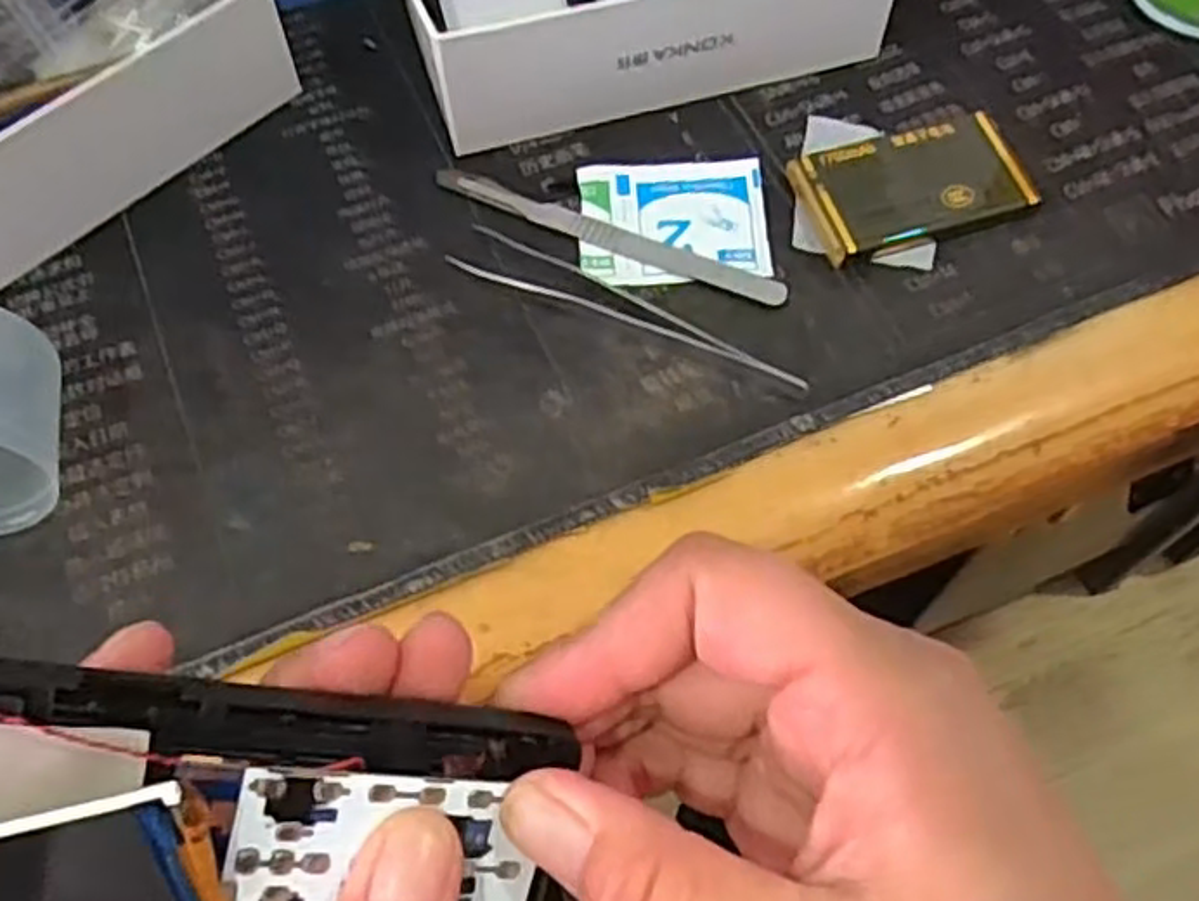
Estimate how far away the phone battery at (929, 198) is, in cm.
37.6
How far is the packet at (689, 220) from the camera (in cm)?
37.0
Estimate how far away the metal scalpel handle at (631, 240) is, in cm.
36.7
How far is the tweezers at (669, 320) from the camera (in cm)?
35.2
